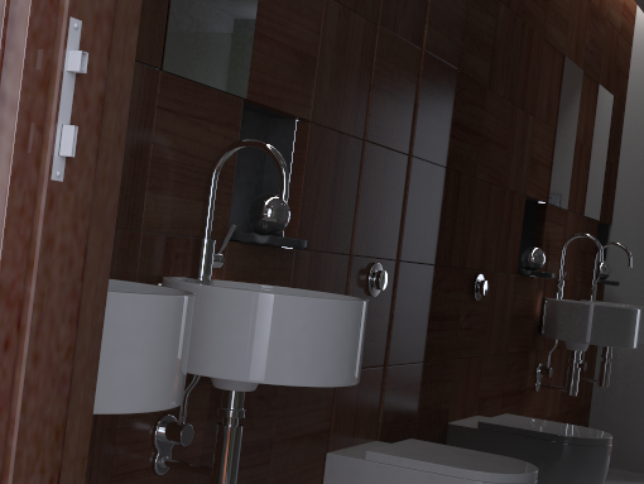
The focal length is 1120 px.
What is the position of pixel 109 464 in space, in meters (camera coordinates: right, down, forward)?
(-0.41, 0.43, 2.21)

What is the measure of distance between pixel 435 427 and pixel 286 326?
1.63m

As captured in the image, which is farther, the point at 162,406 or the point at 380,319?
the point at 380,319

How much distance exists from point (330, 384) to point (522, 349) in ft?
4.83

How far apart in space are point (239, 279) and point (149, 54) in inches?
23.7

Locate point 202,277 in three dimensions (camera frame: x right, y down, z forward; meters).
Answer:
(-0.24, 0.07, 2.33)

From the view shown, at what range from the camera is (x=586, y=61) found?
3.42 metres

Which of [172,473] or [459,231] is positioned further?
[459,231]

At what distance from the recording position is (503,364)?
349 centimetres

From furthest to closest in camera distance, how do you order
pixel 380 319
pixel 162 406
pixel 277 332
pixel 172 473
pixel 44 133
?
pixel 380 319
pixel 172 473
pixel 277 332
pixel 162 406
pixel 44 133

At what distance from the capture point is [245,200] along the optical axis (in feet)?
9.13

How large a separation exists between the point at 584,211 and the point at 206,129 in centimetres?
146

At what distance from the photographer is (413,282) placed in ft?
11.4

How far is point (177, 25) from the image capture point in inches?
88.9

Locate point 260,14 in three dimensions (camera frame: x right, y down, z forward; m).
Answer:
(-0.14, -0.51, 2.54)

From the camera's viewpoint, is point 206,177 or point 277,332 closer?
point 277,332

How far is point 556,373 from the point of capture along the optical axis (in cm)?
341

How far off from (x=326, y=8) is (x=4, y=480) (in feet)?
6.68

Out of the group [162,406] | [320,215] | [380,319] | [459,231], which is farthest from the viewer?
[459,231]

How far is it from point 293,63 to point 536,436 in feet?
4.78

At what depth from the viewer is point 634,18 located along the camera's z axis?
3363mm

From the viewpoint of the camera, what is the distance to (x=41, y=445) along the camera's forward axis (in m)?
0.98

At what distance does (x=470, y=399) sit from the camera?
3.53 m
